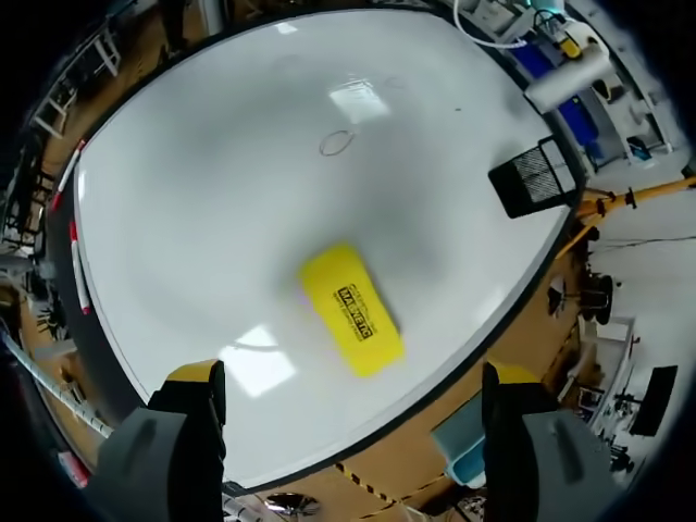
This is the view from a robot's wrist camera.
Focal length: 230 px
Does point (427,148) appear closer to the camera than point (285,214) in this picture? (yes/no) no
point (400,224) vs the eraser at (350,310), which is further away point (400,224)
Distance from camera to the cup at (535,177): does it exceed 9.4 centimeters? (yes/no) yes
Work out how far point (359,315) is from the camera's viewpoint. around 17.7 centimeters
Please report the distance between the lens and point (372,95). around 22.5 centimeters
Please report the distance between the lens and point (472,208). around 23.9 centimeters
